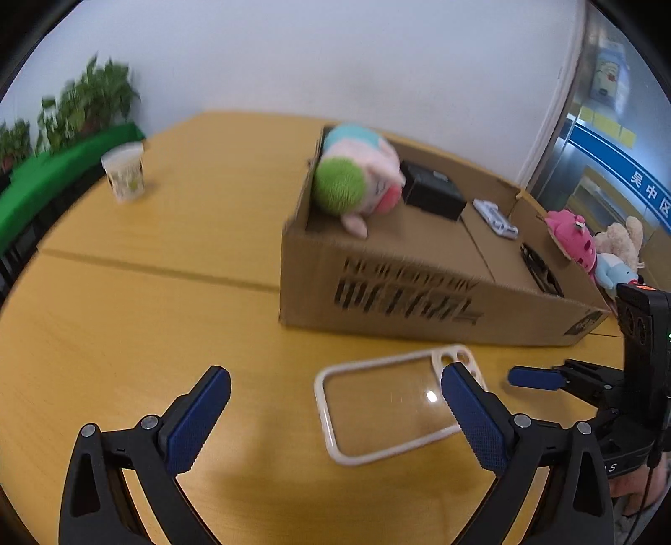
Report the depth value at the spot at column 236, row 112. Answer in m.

0.682

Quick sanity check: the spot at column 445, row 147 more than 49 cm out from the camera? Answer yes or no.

Yes

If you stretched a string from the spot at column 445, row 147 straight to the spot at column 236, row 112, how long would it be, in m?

0.769

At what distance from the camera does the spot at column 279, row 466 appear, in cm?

13.5

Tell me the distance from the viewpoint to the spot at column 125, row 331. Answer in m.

0.165

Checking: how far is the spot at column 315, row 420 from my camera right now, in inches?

6.4

